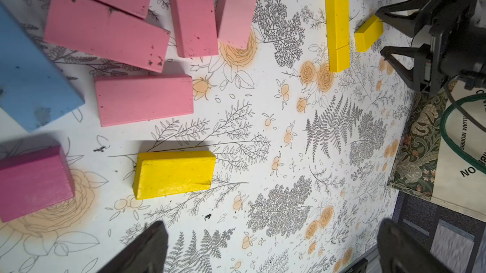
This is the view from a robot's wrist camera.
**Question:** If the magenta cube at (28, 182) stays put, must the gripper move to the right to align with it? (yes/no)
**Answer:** no

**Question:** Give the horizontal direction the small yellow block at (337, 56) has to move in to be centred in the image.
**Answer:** left

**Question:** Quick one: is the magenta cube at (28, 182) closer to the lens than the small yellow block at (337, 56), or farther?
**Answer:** closer

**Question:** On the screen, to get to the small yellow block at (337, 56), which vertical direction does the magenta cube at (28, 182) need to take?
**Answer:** up

